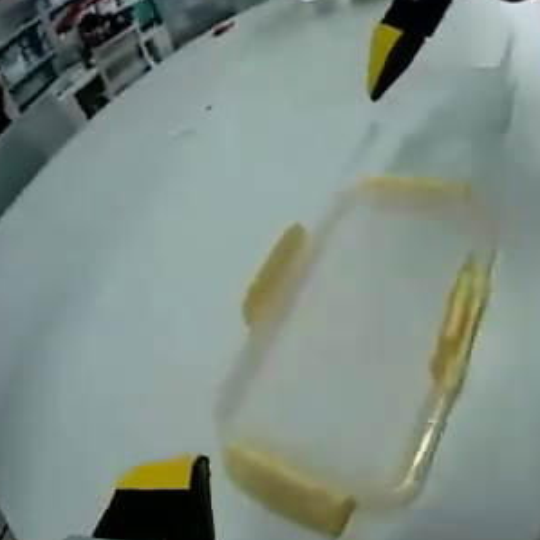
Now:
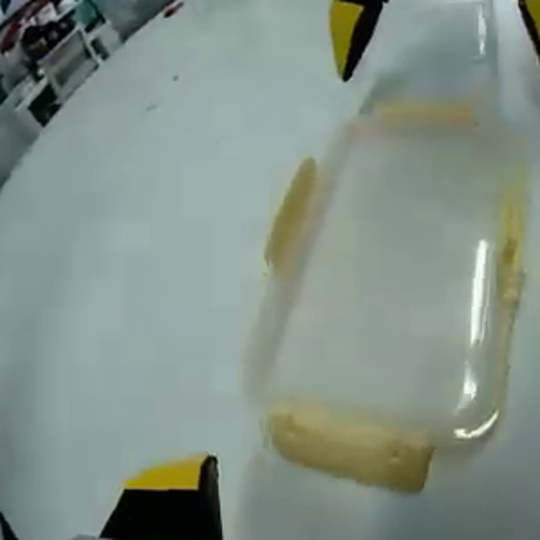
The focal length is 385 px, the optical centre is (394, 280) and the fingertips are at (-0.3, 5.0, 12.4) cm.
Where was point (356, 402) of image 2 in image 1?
[301, 451]
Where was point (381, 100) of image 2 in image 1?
[398, 160]
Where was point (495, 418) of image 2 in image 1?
[411, 485]
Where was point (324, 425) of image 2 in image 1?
[266, 467]
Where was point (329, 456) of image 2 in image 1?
[268, 492]
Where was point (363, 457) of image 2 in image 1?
[295, 500]
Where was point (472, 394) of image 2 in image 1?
[399, 463]
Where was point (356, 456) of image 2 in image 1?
[289, 497]
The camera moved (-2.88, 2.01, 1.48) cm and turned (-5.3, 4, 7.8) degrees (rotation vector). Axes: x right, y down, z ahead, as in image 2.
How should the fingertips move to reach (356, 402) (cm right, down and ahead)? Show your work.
In image 1: (301, 451)
Lens distortion: too large to triangulate
Depth by eye ≈ 15.0 cm
Right of the camera ≈ -1.6 cm
Down from the camera ≈ 5.0 cm
From the fingertips = (right, down, depth) - fingertips = (-1.6, 5.0, 15.0) - (-0.3, 5.0, 12.4) = (-1.3, 0.0, 2.6) cm
Would closing now pinch that exact spot? no
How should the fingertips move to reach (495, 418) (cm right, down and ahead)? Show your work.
In image 1: (411, 485)
Lens distortion: significant, but it mostly cancels in the depth
Without the rotation = (411, 485) rotated by (5.3, -4, -7.8) degrees = (408, 439)
Parallax in x = 408 - 495 = -87 px
Pixels from centre = 408 - 394 = 14 px
Depth = (focal length * move right - pixels from centre * move ahead) / parallax = (385 * (-2.88) - 14 * 1.48) / (-87) = (-1108.8 - 20.72) / (-87) = -1129.52 / (-87) = 13.0 cm
Right of the camera ≈ 3.7 cm
Down from the camera ≈ 5.0 cm
From the fingertips = (right, down, depth) - fingertips = (3.7, 5.0, 13.0) - (-0.3, 5.0, 12.4) = (4.0, 0.0, 0.6) cm
Would closing now pinch that exact spot? maybe
